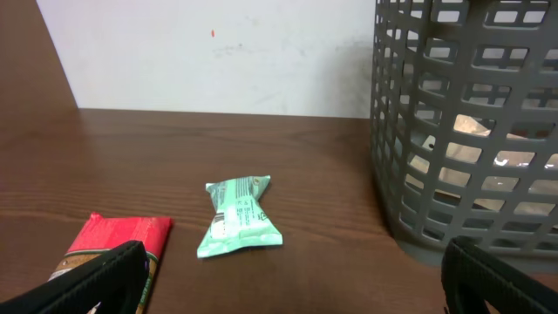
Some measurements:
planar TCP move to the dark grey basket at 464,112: Right 0.126 metres, up 0.015 metres
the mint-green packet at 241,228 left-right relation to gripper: Left
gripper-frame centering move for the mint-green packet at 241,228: Left 0.041 metres, down 0.125 metres
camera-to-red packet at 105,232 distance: 0.299 metres
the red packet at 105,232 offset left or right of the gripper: Left 0.185 metres
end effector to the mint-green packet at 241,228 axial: 0.164 metres
